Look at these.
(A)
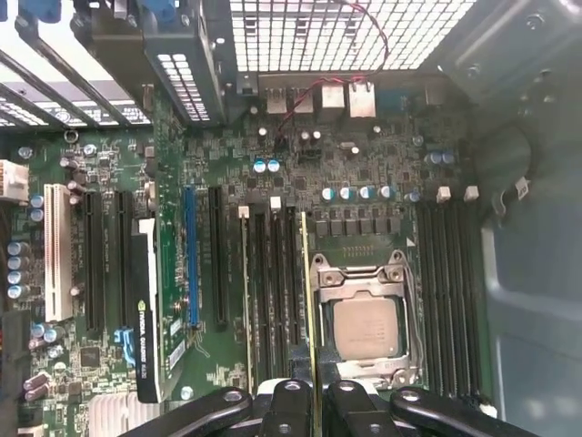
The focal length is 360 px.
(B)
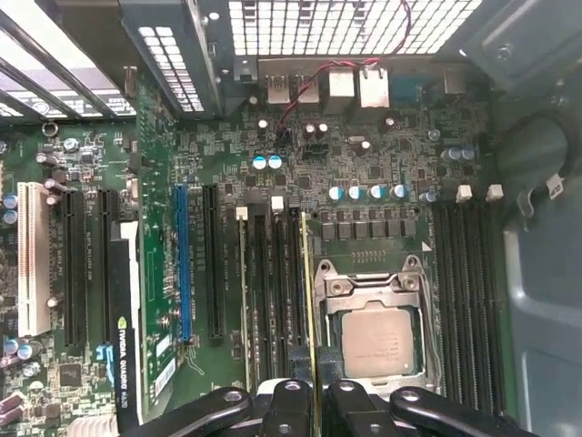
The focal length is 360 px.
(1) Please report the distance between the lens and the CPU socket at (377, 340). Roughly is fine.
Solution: 22 centimeters
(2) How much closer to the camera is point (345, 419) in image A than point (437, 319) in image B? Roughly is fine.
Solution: 14 centimeters
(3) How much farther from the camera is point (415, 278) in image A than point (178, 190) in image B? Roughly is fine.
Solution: 4 centimeters
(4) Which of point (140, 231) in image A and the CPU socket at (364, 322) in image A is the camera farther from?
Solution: the CPU socket at (364, 322) in image A
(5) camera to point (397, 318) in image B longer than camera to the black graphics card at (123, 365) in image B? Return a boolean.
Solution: true
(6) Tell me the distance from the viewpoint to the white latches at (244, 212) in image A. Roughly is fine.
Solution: 23 centimeters
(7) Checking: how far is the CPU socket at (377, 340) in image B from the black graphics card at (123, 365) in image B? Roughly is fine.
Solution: 14 centimeters
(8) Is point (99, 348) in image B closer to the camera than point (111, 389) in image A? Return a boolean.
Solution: true
